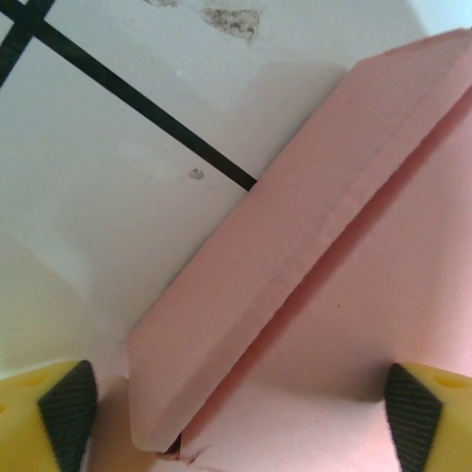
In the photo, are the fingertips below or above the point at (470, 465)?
The fingertips appear above the point at (470, 465) in the photo.
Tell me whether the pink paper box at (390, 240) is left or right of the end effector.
Right, I think.
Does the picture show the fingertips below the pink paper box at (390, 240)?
Yes.
